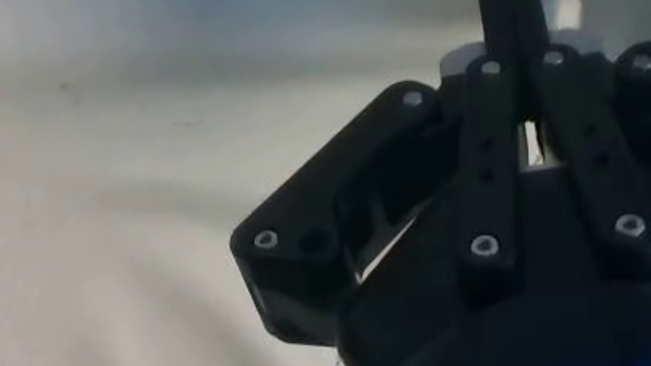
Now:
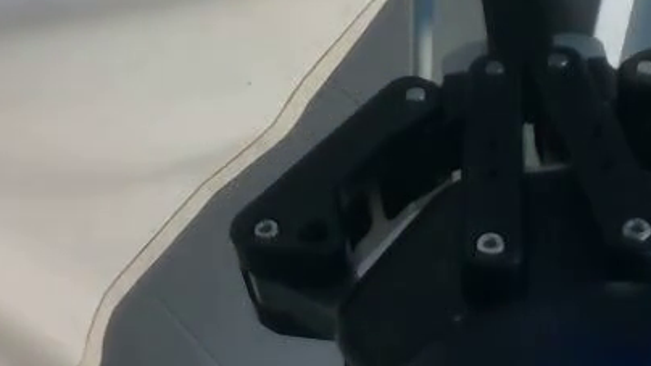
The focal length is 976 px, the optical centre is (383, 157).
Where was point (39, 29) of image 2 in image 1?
[325, 78]
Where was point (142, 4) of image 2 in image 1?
[413, 58]
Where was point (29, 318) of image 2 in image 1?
[282, 355]
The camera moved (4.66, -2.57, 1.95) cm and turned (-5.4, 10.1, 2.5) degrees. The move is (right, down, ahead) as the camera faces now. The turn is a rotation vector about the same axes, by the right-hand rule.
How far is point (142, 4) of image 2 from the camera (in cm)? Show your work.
Same point in image 1: (413, 58)
Lens distortion: small
With the camera's turn undone = (413, 58) rotated by (5.4, -10.1, -2.5) degrees = (233, -35)
Shift in x = 233 - 142 = 91 px
Pixels from centre = 233 - 383 = -150 px
Depth = (focal length · move right - pixels from centre · move ahead) / shift = (976 · 4.66 - (-150) · 1.95) / 91 = (4548.16 - (-292.5)) / 91 = 4840.66 / 91 = 53.2 cm
